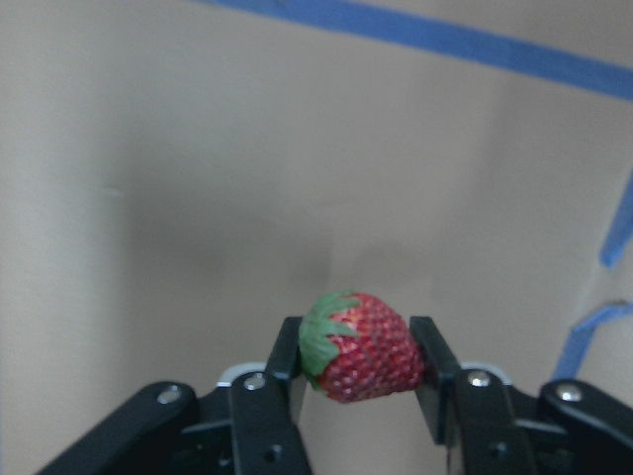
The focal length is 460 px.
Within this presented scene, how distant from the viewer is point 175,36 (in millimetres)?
154

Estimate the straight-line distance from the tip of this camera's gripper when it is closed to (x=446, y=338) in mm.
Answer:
46

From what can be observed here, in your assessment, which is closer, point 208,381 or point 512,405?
point 512,405

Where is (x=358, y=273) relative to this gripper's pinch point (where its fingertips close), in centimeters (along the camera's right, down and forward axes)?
(0.2, -2.4, 1.8)

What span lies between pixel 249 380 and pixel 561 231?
5.01 inches

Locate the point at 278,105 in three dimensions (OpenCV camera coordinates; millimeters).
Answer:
(-16, -45, 160)

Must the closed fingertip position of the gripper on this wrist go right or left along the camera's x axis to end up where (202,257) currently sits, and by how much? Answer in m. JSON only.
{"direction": "left", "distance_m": 0.058}

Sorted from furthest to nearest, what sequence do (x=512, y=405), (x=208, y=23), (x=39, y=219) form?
(x=39, y=219), (x=208, y=23), (x=512, y=405)

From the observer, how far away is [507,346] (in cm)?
18.6

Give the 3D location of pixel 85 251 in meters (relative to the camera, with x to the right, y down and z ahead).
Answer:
(-0.091, 0.006, 0.176)

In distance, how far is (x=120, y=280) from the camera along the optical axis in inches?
7.06

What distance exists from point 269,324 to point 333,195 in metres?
0.06

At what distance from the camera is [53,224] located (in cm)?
17.3

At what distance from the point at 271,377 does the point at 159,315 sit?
0.286ft

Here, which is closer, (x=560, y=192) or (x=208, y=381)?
(x=560, y=192)

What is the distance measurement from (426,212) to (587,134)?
0.06 metres

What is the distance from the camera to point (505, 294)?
180 millimetres

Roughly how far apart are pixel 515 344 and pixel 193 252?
13.3cm

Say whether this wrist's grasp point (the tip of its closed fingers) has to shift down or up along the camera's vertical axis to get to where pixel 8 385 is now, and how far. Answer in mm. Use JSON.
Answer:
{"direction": "down", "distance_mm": 25}

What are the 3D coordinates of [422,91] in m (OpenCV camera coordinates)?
(0.034, -0.049, 0.158)

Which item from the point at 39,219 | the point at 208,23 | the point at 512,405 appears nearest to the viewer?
the point at 512,405

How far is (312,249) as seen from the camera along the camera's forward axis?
17.5 centimetres

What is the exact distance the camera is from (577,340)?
18.5 cm

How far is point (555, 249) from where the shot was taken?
174 mm

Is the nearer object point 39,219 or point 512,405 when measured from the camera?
point 512,405

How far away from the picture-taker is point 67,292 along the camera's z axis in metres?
0.18

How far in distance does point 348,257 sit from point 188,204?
0.06m
